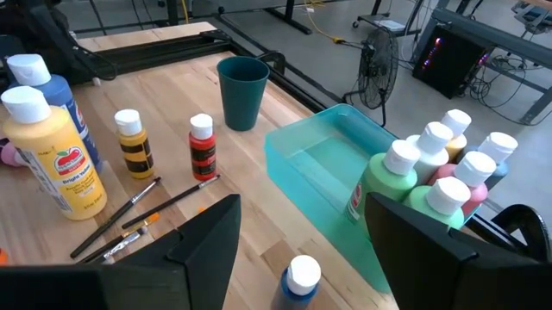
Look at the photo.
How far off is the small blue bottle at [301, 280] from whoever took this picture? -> It's roughly 22.5 cm from the lens.
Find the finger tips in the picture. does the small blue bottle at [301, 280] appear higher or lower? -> The small blue bottle at [301, 280] is lower in the picture.
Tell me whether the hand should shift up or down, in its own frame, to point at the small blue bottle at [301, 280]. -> You'd move down.
